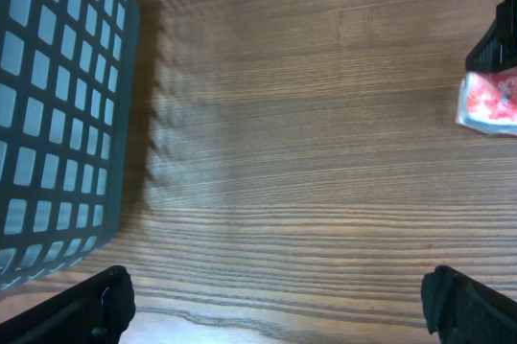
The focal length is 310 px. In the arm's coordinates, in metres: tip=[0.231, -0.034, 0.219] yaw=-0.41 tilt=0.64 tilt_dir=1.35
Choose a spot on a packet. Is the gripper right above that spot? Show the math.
Packet: pixel (505, 101)
Spot straight below the gripper: (313, 243)
Offset right in the image ~ 0.182 m
Offset up in the image ~ 0.134 m
Image right, in the arm's axes = (cos(yaw), sin(yaw)) = (cos(-0.41), sin(-0.41)) = (0.917, -0.399)
Image up, in the arm's axes = (-sin(yaw), cos(yaw)) = (0.399, 0.917)
Move = offset right * image right + offset up * image up = 0.182 * (0.917, -0.399) + 0.134 * (0.399, 0.917) = (0.220, 0.050) m
Goal = tip + move = (0.231, -0.034) + (0.220, 0.050) = (0.451, 0.016) m
Distance to move = sqrt(0.220**2 + 0.050**2) = 0.226 m
Lined up (within 0.02 m)? 0.226 >= 0.02, so no
